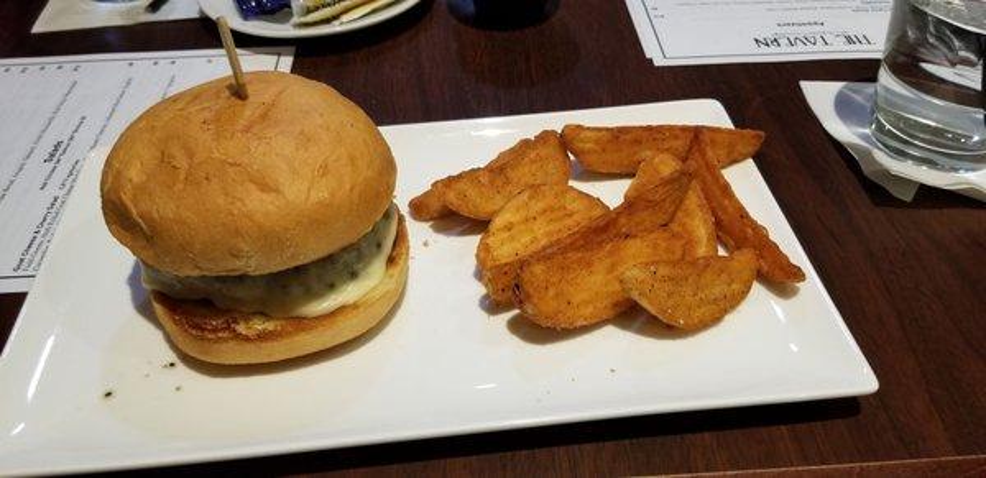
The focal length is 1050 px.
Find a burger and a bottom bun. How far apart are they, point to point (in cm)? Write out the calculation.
Burger: pixel (258, 217), depth ≈ 38.3 cm
Bottom bun: pixel (276, 330), depth ≈ 39.9 cm
Offset across the image ≈ 4.3 cm
Depth offset = 39.9 − 38.3 = 1.6 cm
Distance = √(offset across the image² + depth offset²) = √(4.3² + 1.6²) = 4.6 cm
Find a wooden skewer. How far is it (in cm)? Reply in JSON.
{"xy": [232, 58], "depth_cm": 40.0}
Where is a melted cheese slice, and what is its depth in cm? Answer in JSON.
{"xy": [293, 281], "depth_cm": 40.6}
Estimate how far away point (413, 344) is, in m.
0.42
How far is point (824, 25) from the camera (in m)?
0.64
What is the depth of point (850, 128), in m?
0.54
